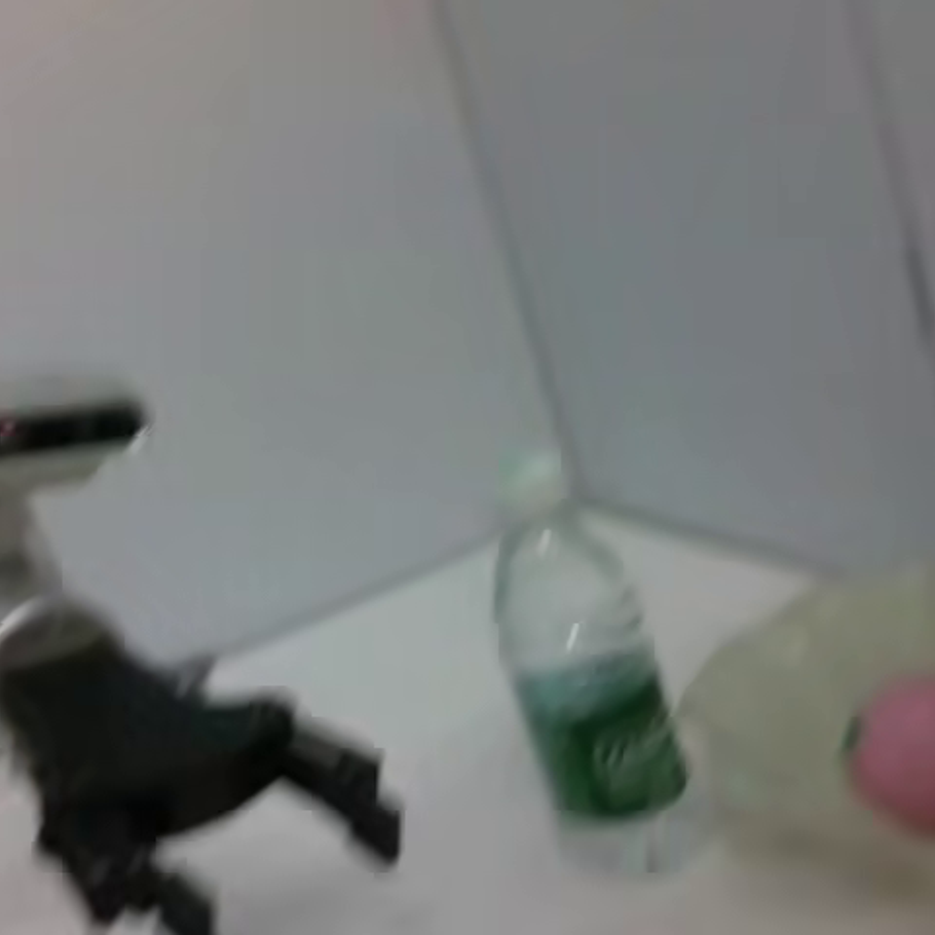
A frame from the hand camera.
width (the bottle seen at (575, 643)): 6 cm
the bottle seen at (575, 643) to the fruit plate seen at (770, 710) straight line: 11 cm
longest extent of the bottle seen at (575, 643): 17 cm
